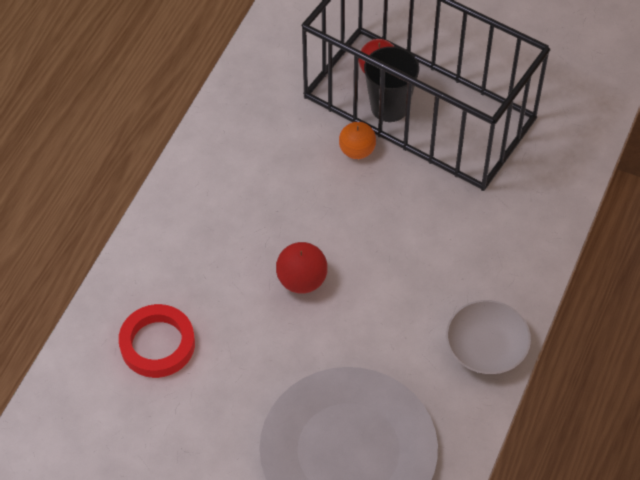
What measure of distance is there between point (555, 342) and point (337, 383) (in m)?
1.09

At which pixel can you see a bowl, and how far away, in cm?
(488,337), 217.6 cm

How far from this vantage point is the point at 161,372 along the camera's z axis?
84.10 inches

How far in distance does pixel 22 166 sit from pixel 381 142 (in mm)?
1263

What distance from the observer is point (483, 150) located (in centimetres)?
236.6

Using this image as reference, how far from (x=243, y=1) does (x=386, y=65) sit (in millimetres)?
1470

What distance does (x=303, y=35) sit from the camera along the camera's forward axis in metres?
2.29

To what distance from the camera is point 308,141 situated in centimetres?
237.9

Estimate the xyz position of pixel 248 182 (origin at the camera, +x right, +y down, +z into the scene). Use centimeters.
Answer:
(-11.5, -9.2, 233.6)

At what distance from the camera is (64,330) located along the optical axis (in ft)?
7.19

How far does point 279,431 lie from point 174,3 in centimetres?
179.2

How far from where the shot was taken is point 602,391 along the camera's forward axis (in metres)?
3.04

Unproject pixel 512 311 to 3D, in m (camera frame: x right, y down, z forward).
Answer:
(0.288, 0.107, 2.173)

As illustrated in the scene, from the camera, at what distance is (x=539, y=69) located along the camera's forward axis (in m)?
2.46

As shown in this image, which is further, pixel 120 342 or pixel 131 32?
pixel 131 32

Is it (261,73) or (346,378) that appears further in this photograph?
(261,73)

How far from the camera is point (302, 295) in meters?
2.22

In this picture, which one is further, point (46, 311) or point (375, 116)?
point (46, 311)
